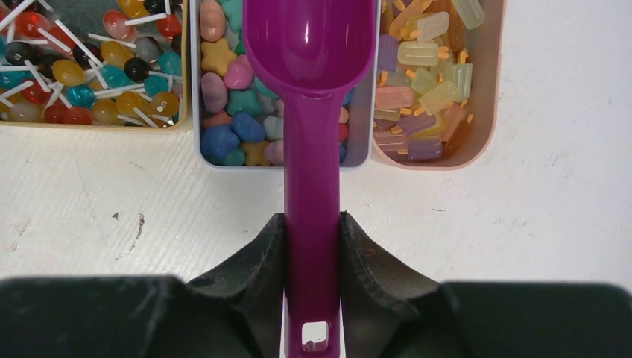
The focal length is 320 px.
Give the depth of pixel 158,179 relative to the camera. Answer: 8.6 inches
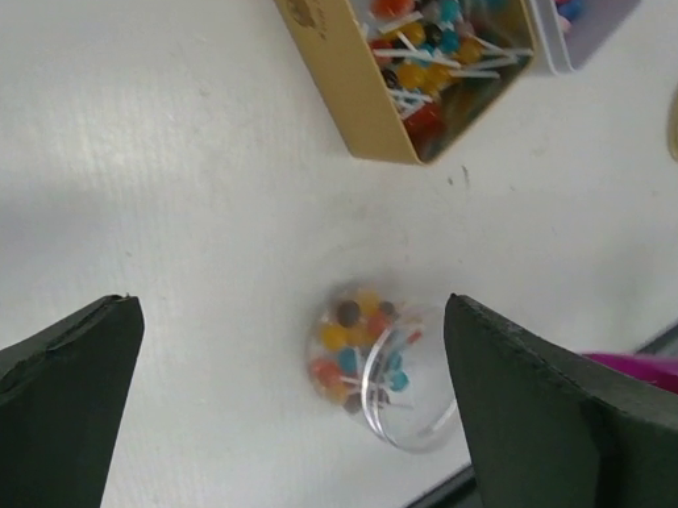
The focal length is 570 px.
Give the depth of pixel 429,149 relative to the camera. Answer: 12.2 inches
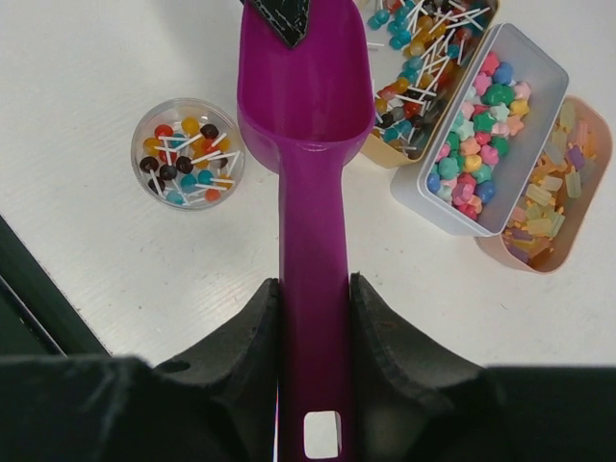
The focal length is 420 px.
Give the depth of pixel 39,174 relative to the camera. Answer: 13.2 inches
